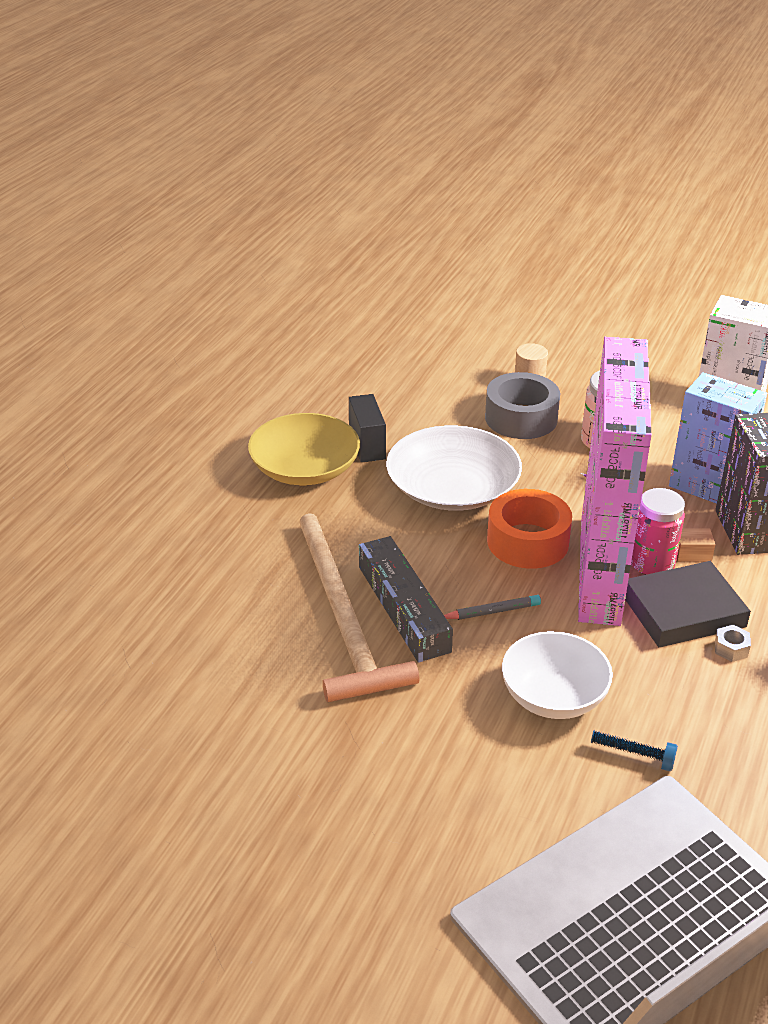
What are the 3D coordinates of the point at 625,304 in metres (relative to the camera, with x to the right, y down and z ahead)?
(0.419, -0.360, 2.222)

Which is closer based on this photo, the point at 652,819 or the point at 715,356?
the point at 652,819

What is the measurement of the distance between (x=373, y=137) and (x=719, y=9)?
51.74 inches

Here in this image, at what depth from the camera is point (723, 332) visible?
73.39 inches

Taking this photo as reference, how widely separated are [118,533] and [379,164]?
50.26 inches

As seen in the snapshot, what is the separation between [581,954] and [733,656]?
46.4 cm

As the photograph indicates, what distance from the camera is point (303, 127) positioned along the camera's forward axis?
112.13 inches

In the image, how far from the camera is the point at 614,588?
1549 millimetres

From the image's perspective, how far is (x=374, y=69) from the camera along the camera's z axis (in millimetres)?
3141

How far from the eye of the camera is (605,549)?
1514mm

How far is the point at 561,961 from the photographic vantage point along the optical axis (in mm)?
1206

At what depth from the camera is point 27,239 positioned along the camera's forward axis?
7.913 ft

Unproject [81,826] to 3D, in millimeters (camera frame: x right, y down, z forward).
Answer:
(-318, 330, 1343)

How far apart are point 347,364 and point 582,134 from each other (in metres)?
1.08

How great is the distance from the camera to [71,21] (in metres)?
3.42

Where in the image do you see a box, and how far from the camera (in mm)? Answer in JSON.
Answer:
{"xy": [737, 343], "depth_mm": 1864}

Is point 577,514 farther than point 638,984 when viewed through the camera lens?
Yes

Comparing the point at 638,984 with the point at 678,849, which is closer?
the point at 638,984
